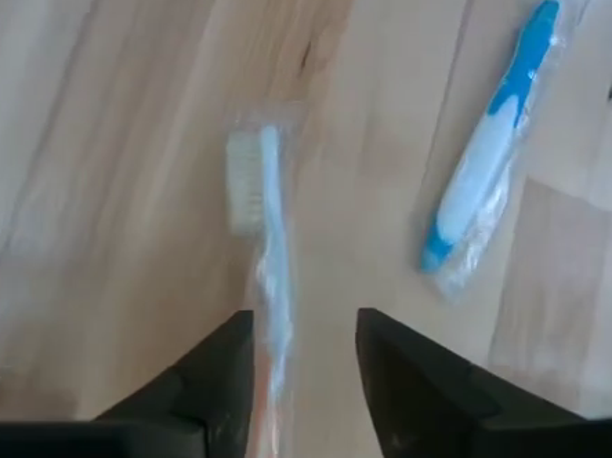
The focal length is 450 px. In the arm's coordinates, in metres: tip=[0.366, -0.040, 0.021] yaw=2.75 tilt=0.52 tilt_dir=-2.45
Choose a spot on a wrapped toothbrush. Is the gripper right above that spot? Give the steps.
Wrapped toothbrush: at (265, 239)
Going straight down, the gripper lands at: (276, 314)
Error right in the picture: about -0.003 m
Error up in the picture: about 0.024 m
Picture right, in the arm's axes = (cos(yaw), sin(yaw)) = (cos(2.75), sin(2.75)) = (-0.924, 0.382)
Picture up, in the arm's axes = (-sin(yaw), cos(yaw)) = (-0.382, -0.924)
Move = error right * picture right + error up * picture up = -0.003 * (-0.924, 0.382) + 0.024 * (-0.382, -0.924) = (-0.006, -0.023) m
Target = tip + move = (0.366, -0.040) + (-0.006, -0.023) = (0.360, -0.063) m
Length of the move = sqrt((-0.006)^2 + (-0.023)^2) = 0.024 m
Lined up (within 0.02 m)? 0.024 >= 0.02, so no
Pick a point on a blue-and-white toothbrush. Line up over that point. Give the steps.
Blue-and-white toothbrush: at (488, 142)
Going straight down, the gripper lands at: (276, 314)
Error right in the picture: about 0.077 m
Error up in the picture: about 0.061 m
Picture right, in the arm's axes = (cos(yaw), sin(yaw)) = (cos(2.75), sin(2.75)) = (-0.924, 0.382)
Picture up, in the arm's axes = (-sin(yaw), cos(yaw)) = (-0.382, -0.924)
Move = error right * picture right + error up * picture up = 0.077 * (-0.924, 0.382) + 0.061 * (-0.382, -0.924) = (-0.094, -0.027) m
Target = tip + move = (0.366, -0.040) + (-0.094, -0.027) = (0.272, -0.067) m
Length of the move = sqrt((-0.094)^2 + (-0.027)^2) = 0.098 m
Lined up already (within 0.02 m)? 0.098 >= 0.02, so no
